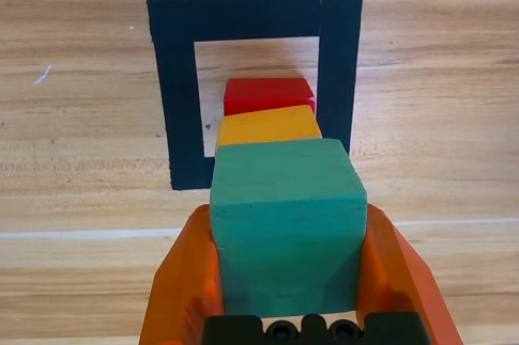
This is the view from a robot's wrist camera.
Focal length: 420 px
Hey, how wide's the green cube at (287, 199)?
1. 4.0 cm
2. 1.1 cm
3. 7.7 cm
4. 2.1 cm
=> 1
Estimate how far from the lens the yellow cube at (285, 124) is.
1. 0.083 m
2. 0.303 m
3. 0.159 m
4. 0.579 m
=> 3
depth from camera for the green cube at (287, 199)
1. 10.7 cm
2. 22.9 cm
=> 1
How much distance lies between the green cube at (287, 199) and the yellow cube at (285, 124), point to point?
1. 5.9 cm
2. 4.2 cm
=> 1
